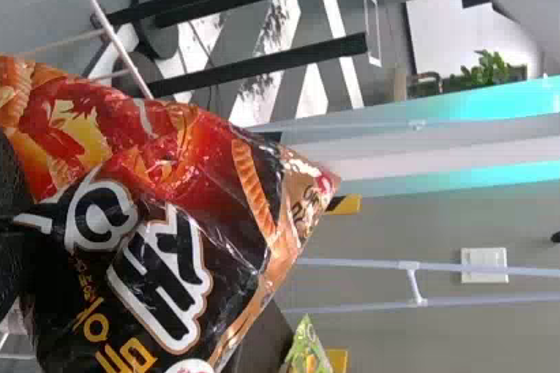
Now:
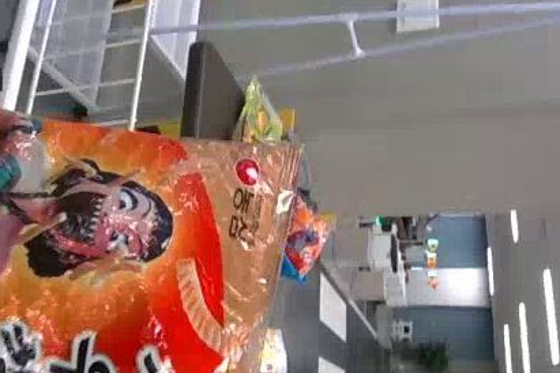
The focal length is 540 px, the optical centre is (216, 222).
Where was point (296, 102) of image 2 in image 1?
[351, 342]
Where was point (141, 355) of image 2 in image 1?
out of view
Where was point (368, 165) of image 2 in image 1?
out of view
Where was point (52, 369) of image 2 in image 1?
out of view
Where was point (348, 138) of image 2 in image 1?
out of view
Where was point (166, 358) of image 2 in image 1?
out of view
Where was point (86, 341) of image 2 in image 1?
out of view
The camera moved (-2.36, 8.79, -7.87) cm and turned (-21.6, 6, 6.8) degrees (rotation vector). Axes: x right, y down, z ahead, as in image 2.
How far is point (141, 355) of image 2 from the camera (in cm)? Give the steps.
Match in image 1: out of view, so can't triangulate
Depth by eye ~ 21.7 cm
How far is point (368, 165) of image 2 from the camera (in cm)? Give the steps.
Match in image 1: out of view, so can't triangulate
Depth by eye ~ 175.8 cm
